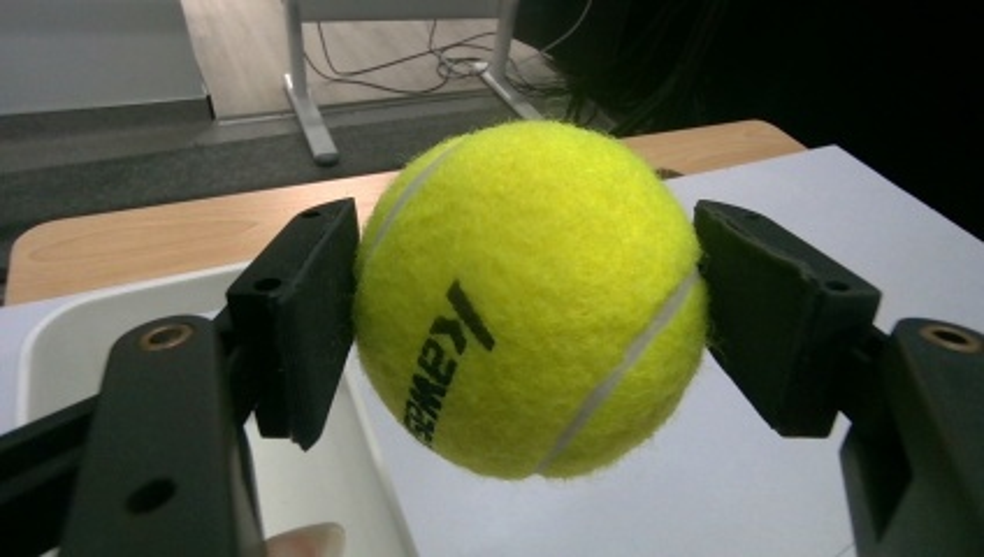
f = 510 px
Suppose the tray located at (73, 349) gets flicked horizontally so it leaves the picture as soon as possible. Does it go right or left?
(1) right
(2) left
(2)
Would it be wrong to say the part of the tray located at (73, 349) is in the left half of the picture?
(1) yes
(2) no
(2)
